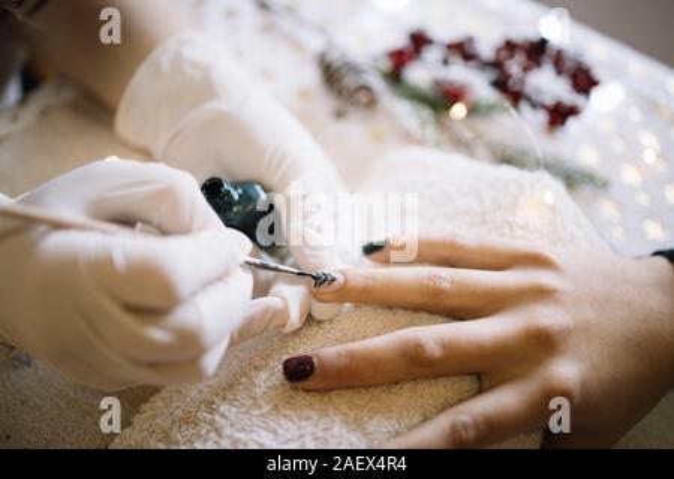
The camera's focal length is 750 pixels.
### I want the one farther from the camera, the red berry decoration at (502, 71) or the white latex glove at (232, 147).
The red berry decoration

